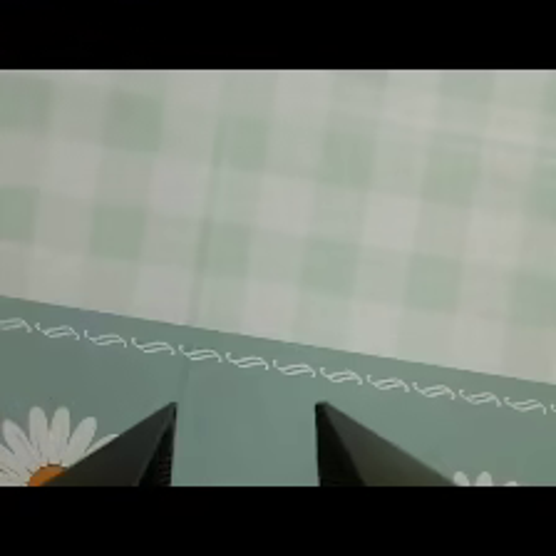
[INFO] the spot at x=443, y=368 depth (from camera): 17 inches
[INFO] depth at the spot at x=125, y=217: 17 inches
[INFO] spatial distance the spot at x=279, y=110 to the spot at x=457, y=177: 6 inches
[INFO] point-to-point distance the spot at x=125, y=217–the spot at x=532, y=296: 12 inches
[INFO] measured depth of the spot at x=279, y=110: 17 inches
